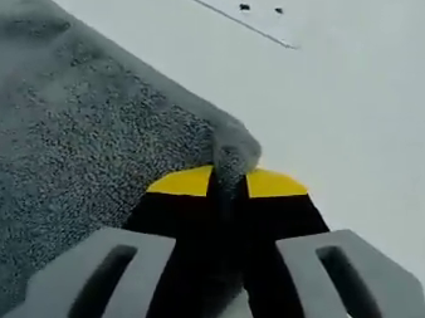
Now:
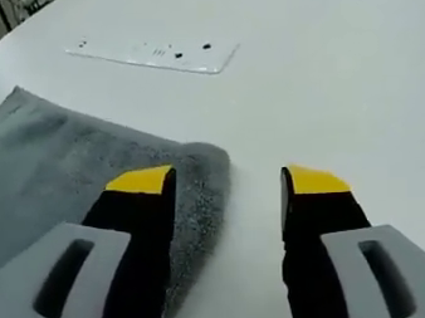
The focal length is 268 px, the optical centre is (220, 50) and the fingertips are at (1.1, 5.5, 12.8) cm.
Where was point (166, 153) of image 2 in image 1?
[207, 126]
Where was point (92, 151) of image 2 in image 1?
[96, 84]
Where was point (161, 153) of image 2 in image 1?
[201, 124]
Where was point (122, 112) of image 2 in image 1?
[144, 42]
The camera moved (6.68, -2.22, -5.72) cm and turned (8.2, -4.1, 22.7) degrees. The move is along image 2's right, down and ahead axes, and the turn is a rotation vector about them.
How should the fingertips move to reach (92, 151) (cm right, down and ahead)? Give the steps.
Same point in image 1: (96, 84)
Lens distortion: too large to triangulate
Depth by eye: about 20.7 cm
Right of the camera: about -11.5 cm
Down from the camera: about 9.1 cm
From the fingertips = (right, down, depth) - fingertips = (-11.5, 9.1, 20.7) - (1.1, 5.5, 12.8) = (-12.6, 3.6, 7.9) cm
Would the fingertips close on that exact spot? no
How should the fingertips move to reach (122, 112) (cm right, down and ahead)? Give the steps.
Same point in image 1: (144, 42)
Lens distortion: too large to triangulate
Depth by eye: about 24.5 cm
Right of the camera: about -9.6 cm
Down from the camera: about 6.1 cm
From the fingertips = (right, down, depth) - fingertips = (-9.6, 6.1, 24.5) - (1.1, 5.5, 12.8) = (-10.7, 0.6, 11.7) cm
Would the fingertips close on that exact spot? no
